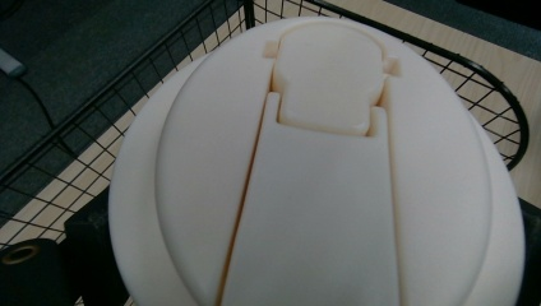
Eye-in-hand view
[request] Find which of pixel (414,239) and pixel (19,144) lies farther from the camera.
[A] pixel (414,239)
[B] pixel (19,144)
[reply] B
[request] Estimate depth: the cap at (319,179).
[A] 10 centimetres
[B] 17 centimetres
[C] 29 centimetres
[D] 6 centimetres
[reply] D
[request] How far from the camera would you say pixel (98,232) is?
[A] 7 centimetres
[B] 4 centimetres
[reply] A
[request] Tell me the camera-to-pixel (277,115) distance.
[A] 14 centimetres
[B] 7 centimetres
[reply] B
